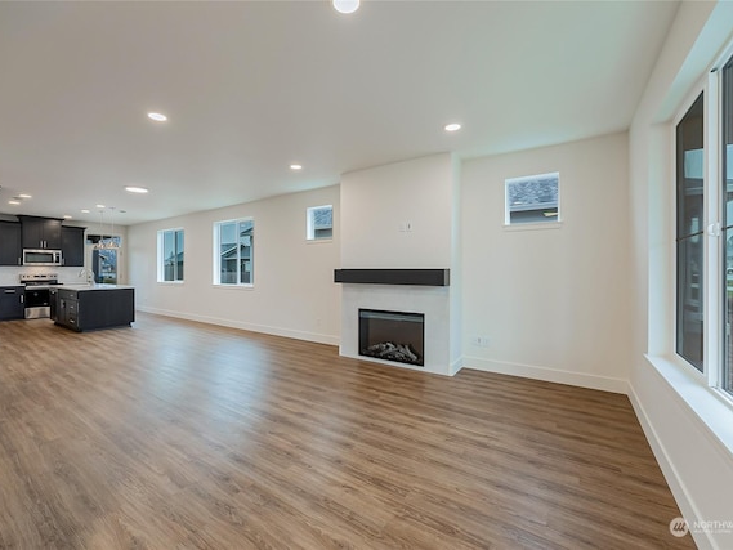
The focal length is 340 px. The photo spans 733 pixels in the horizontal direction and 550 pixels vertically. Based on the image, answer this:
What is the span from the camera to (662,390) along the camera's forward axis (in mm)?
2254

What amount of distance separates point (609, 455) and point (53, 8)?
14.4 feet

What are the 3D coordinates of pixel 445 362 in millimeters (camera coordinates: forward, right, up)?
(4201, 958, -1082)

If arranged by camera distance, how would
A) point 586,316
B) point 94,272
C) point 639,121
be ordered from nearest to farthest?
point 639,121 → point 586,316 → point 94,272

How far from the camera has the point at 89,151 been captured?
12.9ft

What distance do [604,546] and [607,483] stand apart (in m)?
0.58

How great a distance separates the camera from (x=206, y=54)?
2198mm

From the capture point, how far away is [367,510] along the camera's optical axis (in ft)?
5.91

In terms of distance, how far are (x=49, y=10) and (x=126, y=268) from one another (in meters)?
10.6

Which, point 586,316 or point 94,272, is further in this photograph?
point 94,272

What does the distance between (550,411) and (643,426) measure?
0.64 m

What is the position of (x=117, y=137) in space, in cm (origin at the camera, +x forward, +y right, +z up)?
(352, -269, 149)

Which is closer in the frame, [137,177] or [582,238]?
[582,238]

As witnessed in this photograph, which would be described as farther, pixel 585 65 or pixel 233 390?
pixel 233 390

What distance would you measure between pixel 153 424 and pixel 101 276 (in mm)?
9985

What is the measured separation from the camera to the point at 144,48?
2.11 m

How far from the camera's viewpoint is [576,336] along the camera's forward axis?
3837 mm

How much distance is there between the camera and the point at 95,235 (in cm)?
985

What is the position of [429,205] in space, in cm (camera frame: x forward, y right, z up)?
(429, 78, 88)

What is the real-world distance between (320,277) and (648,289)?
4.38 metres

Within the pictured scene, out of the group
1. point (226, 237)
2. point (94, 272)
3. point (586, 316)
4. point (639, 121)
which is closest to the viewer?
point (639, 121)

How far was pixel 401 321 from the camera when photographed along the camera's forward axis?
15.2 feet

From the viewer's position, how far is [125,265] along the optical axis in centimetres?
1049
